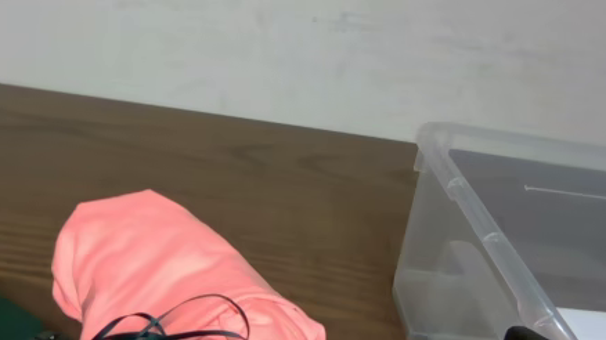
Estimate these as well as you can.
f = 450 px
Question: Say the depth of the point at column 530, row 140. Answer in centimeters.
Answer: Estimated at 34.8 cm.

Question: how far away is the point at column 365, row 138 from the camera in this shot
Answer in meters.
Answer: I'd say 0.631 m.

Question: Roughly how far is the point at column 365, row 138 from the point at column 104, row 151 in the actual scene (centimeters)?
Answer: approx 34.0 cm

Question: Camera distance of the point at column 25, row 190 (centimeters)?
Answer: I'd say 39.4 cm.

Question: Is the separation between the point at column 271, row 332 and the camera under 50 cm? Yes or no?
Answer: yes

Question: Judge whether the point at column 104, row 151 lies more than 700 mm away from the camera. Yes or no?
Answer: no

